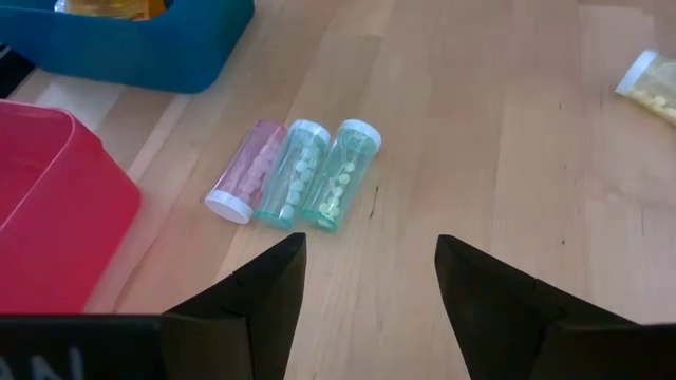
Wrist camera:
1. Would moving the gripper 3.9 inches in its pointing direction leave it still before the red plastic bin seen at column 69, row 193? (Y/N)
N
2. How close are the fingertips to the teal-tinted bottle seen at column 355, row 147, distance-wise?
4 inches
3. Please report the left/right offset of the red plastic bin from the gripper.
6 inches to the left
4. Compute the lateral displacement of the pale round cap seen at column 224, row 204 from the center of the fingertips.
3 inches to the left
